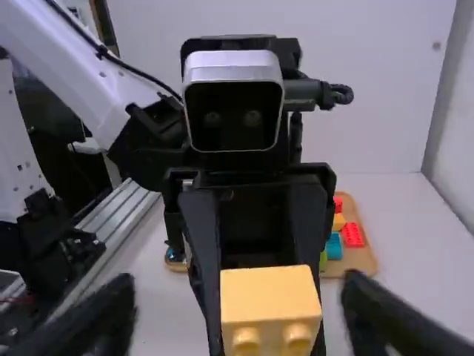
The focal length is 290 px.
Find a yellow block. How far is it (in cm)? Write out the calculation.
Pixel: (270, 307)
Edge pixels: (221, 310), (321, 310)
Size in pixels = 321 − 221 = 100 px
Real size ≈ 2.9 cm
Depth = focal length × real size ÷ size in pixels = 290 × 2.9 ÷ 100 = 8.4 cm
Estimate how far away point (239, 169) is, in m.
0.170
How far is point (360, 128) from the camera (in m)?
0.740
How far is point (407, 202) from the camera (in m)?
0.653
